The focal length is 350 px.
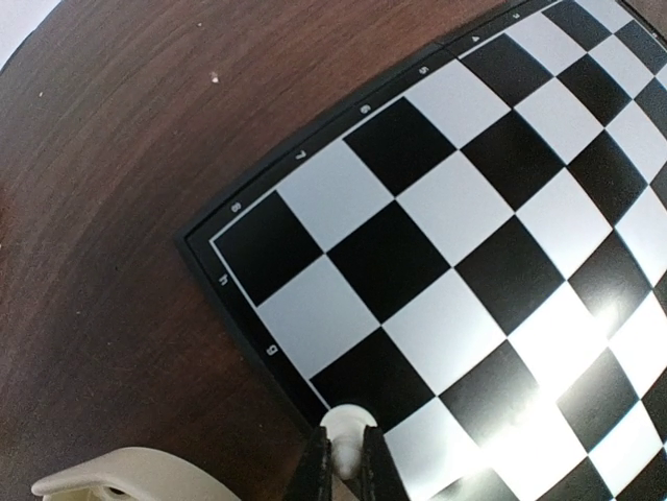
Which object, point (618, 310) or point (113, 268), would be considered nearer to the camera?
point (618, 310)

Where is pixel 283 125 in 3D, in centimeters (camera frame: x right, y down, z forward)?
(-2.7, -6.1, 15.0)

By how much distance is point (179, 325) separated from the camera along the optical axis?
0.469 feet

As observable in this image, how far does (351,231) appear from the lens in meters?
0.123

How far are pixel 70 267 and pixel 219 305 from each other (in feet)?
0.368

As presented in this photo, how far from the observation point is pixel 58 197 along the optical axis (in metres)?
0.165

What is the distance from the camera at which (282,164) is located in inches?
5.11

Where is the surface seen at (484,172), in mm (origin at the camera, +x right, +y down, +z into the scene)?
(52, -32, 120)

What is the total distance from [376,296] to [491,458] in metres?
0.073

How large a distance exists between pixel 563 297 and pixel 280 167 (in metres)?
0.117

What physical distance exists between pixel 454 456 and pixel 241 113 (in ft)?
0.567

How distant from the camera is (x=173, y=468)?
125mm

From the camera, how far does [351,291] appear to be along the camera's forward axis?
0.120m

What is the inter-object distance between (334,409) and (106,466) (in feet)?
0.345

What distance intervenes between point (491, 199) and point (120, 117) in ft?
0.659

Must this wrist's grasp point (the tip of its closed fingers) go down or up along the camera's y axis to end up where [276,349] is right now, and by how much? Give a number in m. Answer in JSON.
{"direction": "up", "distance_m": 0.022}

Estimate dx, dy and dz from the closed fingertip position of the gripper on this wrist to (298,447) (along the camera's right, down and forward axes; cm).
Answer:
(-2.0, 2.4, 3.7)

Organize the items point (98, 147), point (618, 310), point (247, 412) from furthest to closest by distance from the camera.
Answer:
point (98, 147) → point (247, 412) → point (618, 310)

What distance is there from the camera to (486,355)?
4.37 inches

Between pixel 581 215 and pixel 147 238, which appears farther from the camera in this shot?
pixel 147 238

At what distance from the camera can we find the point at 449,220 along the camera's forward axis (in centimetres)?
11.9

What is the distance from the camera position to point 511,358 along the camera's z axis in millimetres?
109

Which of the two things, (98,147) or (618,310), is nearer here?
(618,310)

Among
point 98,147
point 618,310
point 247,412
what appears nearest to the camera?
point 618,310

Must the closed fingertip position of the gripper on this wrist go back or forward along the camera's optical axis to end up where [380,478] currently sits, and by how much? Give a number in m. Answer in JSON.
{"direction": "back", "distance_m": 0.027}

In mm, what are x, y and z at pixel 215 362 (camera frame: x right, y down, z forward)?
(-55, 44, 139)

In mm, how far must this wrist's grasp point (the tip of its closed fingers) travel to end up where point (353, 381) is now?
25
